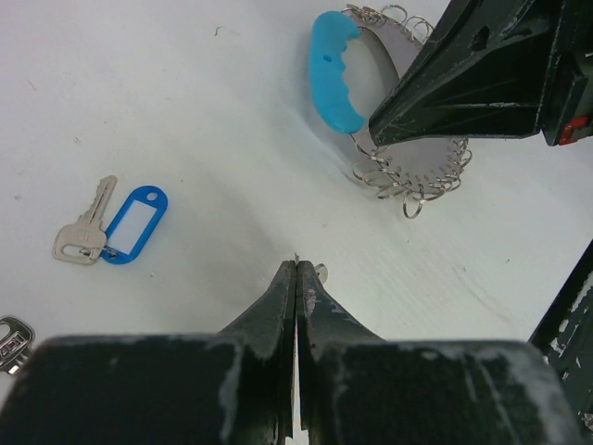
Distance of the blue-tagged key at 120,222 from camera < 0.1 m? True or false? False.
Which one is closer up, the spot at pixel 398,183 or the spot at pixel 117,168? The spot at pixel 117,168.
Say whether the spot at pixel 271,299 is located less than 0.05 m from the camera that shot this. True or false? False.
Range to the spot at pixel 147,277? 0.193 m.
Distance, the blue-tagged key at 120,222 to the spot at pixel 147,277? 0.034 m.
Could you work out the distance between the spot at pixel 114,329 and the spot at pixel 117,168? 0.090 m.
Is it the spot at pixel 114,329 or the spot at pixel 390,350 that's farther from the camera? The spot at pixel 114,329.
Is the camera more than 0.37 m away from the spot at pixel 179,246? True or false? False.
